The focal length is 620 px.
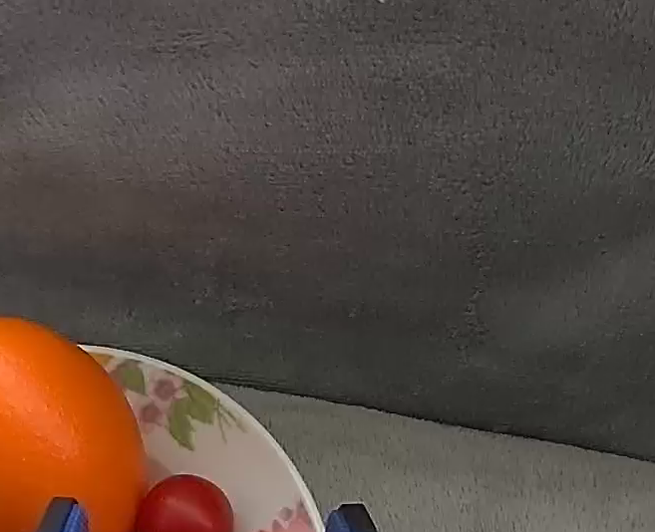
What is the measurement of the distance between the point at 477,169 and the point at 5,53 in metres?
0.123

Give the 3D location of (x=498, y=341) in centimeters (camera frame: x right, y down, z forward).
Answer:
(5.2, 2.1, 17.9)

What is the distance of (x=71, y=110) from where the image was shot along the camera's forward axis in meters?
0.152

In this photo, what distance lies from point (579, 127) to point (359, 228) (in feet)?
0.210

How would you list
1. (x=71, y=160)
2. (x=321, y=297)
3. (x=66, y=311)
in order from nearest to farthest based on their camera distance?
(x=71, y=160), (x=321, y=297), (x=66, y=311)

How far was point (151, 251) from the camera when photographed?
183 mm

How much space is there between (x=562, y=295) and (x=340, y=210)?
0.066m

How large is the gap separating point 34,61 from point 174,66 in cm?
3.9

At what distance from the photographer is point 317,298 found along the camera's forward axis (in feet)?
0.604

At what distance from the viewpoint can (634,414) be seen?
0.605 ft

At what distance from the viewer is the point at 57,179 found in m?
0.166

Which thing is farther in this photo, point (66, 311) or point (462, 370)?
point (66, 311)

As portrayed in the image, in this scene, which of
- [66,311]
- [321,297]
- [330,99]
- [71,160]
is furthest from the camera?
[66,311]

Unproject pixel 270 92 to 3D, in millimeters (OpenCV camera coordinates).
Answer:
(-12, -42, 143)

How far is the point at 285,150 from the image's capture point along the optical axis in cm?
15.2

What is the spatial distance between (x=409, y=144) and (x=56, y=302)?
14.1cm

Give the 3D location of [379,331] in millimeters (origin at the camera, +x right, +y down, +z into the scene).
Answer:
(16, 20, 189)

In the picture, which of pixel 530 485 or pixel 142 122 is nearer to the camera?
pixel 142 122

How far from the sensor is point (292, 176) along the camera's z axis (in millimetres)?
157

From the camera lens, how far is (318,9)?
0.128 metres

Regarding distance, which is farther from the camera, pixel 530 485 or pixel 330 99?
pixel 530 485

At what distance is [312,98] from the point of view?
14.2 cm

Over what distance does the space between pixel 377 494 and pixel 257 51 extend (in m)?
0.134
